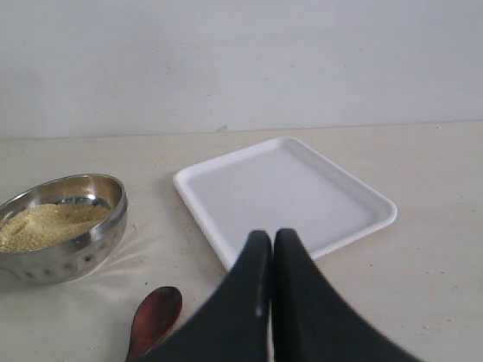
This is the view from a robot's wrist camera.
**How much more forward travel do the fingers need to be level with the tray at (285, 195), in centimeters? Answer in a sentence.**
The fingertips would come level with the tray at (285, 195) after a forward move of 37.2 cm.

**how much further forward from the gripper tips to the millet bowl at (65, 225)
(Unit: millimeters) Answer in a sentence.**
In the pointing direction, the distance still to close between the jaws and the millet bowl at (65, 225) is 293 mm.

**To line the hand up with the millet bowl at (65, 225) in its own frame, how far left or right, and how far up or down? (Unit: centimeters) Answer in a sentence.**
The sideways and vertical offset from the gripper's axis to the millet bowl at (65, 225) is 21.5 cm to the left and 16.2 cm down.

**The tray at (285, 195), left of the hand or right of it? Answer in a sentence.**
In this image, the tray at (285, 195) sits on the gripper's right.

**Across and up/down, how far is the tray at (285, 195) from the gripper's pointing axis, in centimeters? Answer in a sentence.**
Aligning the claw with the tray at (285, 195) in the tool frame takes 1.8 cm to the right and 17.0 cm down.

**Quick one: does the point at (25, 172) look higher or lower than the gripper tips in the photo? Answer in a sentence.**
The point at (25, 172) is higher in the photo.

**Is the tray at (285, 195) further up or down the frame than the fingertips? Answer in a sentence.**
In the frame, the tray at (285, 195) appears further up.

